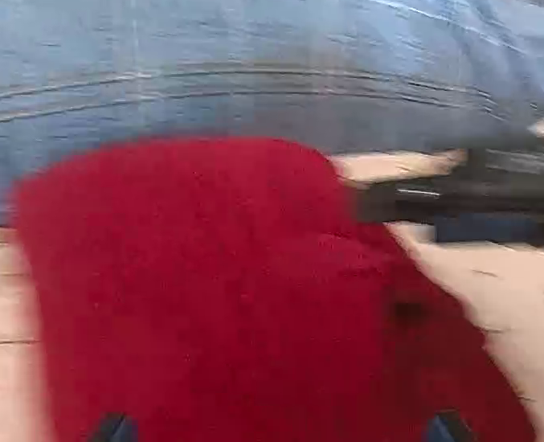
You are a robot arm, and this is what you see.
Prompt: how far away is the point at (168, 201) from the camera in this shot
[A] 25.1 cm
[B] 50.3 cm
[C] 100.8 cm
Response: [A] 25.1 cm

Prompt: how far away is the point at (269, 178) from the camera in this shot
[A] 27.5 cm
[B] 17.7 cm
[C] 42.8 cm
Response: [A] 27.5 cm

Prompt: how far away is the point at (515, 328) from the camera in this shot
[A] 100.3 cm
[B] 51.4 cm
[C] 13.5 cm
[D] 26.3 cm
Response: [D] 26.3 cm

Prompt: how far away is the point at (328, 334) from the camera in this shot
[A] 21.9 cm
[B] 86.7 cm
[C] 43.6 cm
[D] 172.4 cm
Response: [A] 21.9 cm

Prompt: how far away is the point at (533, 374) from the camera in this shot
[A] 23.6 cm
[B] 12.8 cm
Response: [A] 23.6 cm

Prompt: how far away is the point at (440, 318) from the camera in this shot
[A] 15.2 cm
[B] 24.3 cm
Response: [B] 24.3 cm

